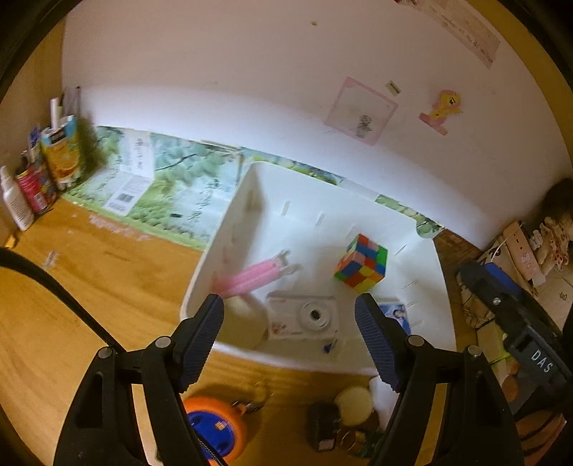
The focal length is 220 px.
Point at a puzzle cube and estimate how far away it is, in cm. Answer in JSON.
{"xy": [361, 269], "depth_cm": 28.3}
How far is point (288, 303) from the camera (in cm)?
25.0
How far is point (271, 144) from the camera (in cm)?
27.4
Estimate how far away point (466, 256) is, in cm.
37.8
